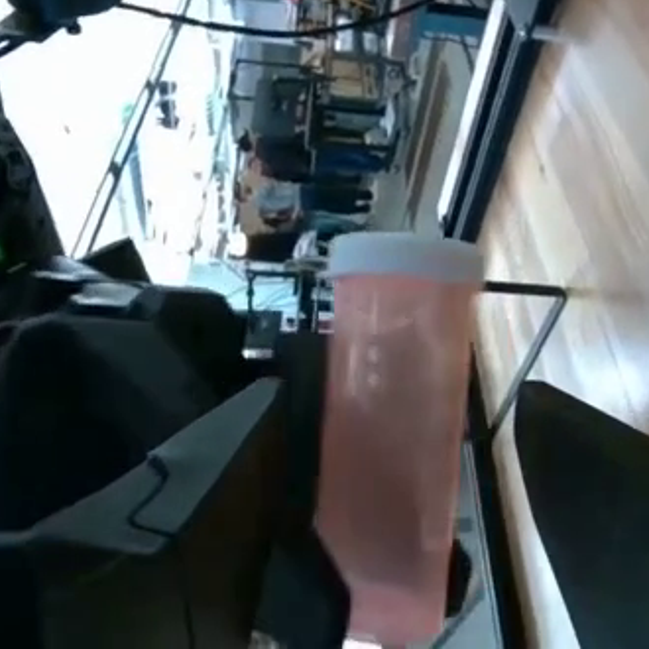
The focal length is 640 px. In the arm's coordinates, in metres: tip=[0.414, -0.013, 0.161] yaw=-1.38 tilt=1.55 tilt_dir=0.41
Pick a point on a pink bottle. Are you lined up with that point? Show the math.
Pink bottle: pixel (404, 276)
Spot straight below the gripper: (412, 411)
Gap right in the image ≈ 0.023 m
Gap up in the image ≈ 0.006 m
Image right, in the arm's axes = (cos(yaw), sin(yaw)) = (cos(-1.38), sin(-1.38)) = (0.190, -0.982)
Image up, in the arm's axes = (-sin(yaw), cos(yaw)) = (0.982, 0.190)
Move = gap right · image right + gap up · image up = 0.023 · (0.190, -0.982) + 0.006 · (0.982, 0.190) = (0.010, -0.021) m
Goal = tip + move = (0.414, -0.013) + (0.010, -0.021) = (0.424, -0.034) m
Distance to move = √(0.010² + (-0.021)²) = 0.023 m
Lined up (within 0.02 m)? 0.023 ≥ 0.02, so no
